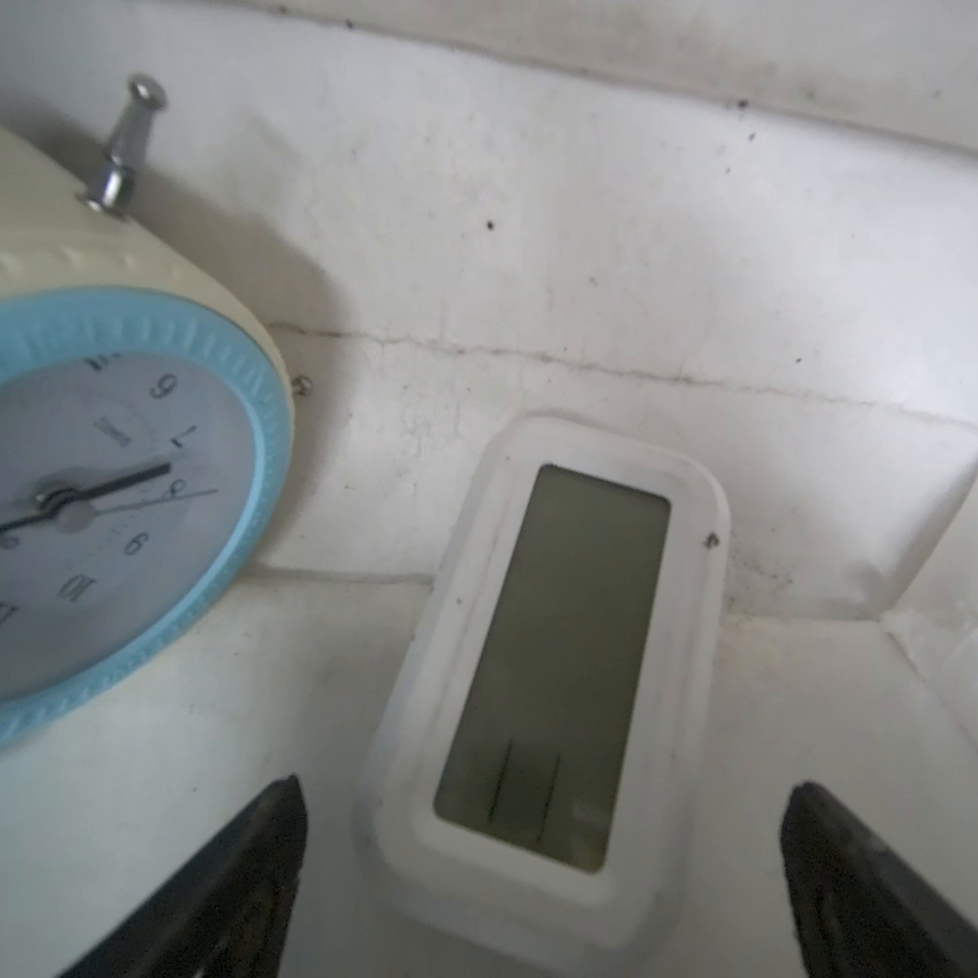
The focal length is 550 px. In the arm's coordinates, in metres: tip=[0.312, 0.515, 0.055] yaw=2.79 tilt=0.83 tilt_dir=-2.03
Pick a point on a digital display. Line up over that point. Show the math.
Digital display: pixel (554, 660)
Going straight down, the gripper lands at: (543, 805)
Error right in the image ≈ 0.001 m
Error up in the image ≈ 0.023 m
Image right, in the arm's axes = (cos(yaw), sin(yaw)) = (cos(2.79), sin(2.79)) = (-0.939, 0.344)
Image up, in the arm's axes = (-sin(yaw), cos(yaw)) = (-0.344, -0.939)
Move = error right · image right + error up · image up = 0.001 · (-0.939, 0.344) + 0.023 · (-0.344, -0.939) = (-0.009, -0.021) m
Goal = tip + move = (0.312, 0.515) + (-0.009, -0.021) = (0.303, 0.494) m
Distance to move = √((-0.009)² + (-0.021)²) = 0.023 m
Lined up already (within 0.02 m)? 0.023 ≥ 0.02, so no
